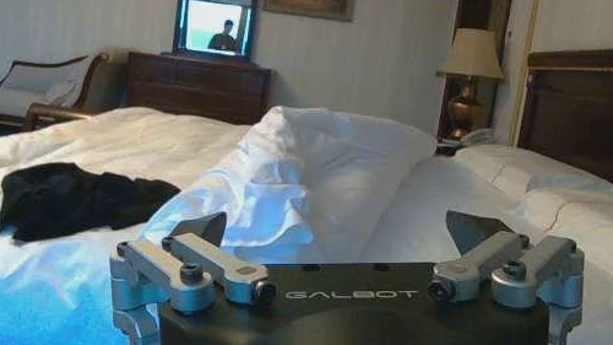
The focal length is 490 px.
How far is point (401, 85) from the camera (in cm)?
440.6
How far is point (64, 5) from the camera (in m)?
4.33
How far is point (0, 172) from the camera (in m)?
1.18
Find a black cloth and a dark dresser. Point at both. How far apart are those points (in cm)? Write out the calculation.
Black cloth: at (52, 199), depth ≈ 89.5 cm
Dark dresser: at (179, 85), depth ≈ 392.8 cm
Offset in the image plane ≈ 68.1 cm
Depth offset = 392.8 - 89.5 = 303.3 cm
Straight-line distance = √(offset in the image plane² + depth offset²) = √(68.1² + 303.3²) = 310.9 cm
